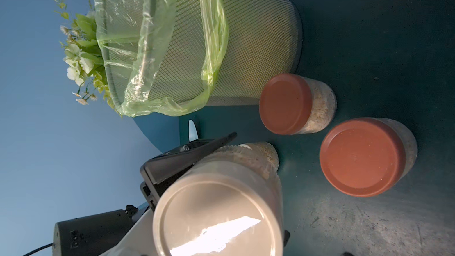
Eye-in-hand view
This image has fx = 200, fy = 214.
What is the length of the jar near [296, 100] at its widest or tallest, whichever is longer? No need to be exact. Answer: 12 centimetres
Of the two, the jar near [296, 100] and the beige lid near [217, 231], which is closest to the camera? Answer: the beige lid
